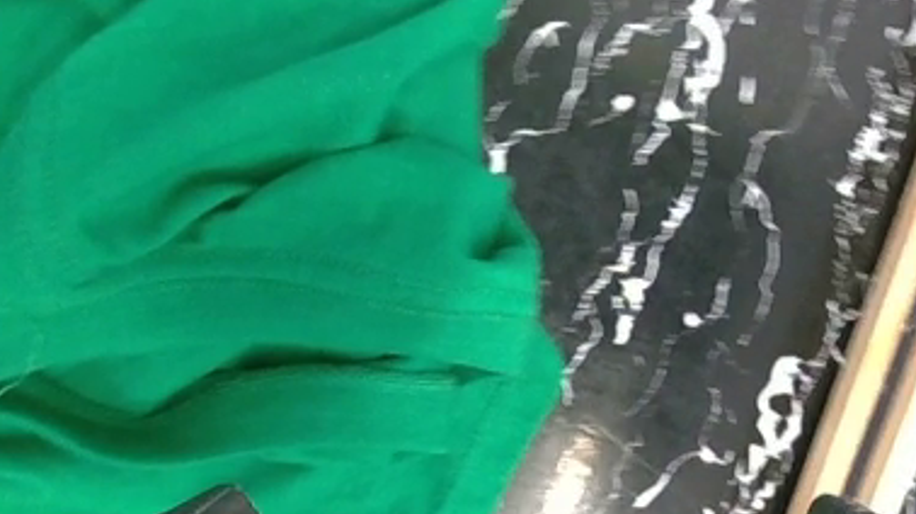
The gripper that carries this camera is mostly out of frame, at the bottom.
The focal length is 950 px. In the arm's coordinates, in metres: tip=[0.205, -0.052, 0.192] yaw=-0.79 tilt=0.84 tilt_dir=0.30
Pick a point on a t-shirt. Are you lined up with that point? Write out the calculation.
T-shirt: at (144, 229)
Where the gripper would land if lowered straight down: (329, 392)
Offset right in the image ≈ -0.048 m
Offset up in the image ≈ 0.044 m
Image right, in the arm's axes = (cos(yaw), sin(yaw)) = (cos(-0.79), sin(-0.79)) = (0.704, -0.710)
Image up, in the arm's axes = (-sin(yaw), cos(yaw)) = (0.710, 0.704)
Move = offset right × image right + offset up × image up = -0.048 × (0.704, -0.710) + 0.044 × (0.710, 0.704) = (-0.003, 0.065) m
Target = tip + move = (0.205, -0.052) + (-0.003, 0.065) = (0.202, 0.013) m
Distance to move = √((-0.003)² + 0.065²) = 0.065 m
Lined up (within 0.02 m)? 0.065 ≥ 0.02, so no
